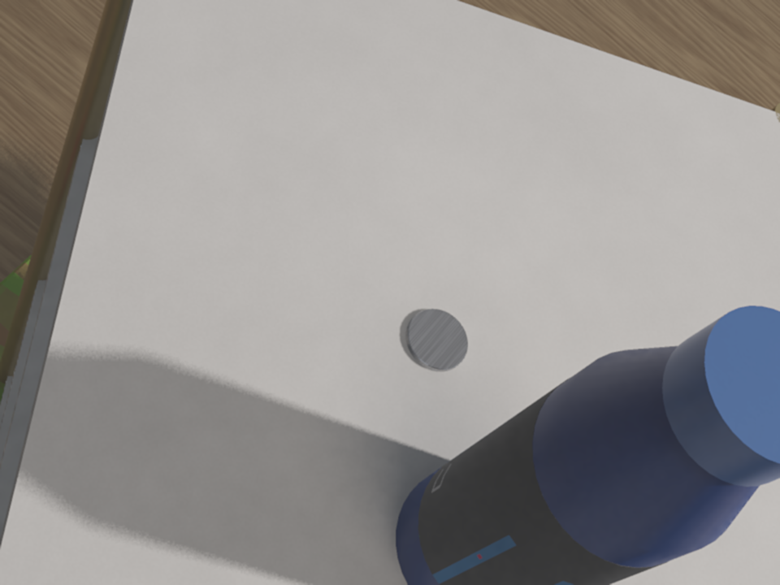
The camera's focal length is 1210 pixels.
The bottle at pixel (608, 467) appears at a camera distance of 22.9cm.
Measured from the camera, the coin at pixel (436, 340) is 33.8cm away.
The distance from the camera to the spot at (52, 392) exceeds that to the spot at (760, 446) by 8.7cm.
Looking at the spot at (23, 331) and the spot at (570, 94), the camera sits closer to the spot at (570, 94).
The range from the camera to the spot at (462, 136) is 37.4cm.
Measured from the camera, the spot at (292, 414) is 31.4cm away.
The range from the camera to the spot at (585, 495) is 23.4cm.
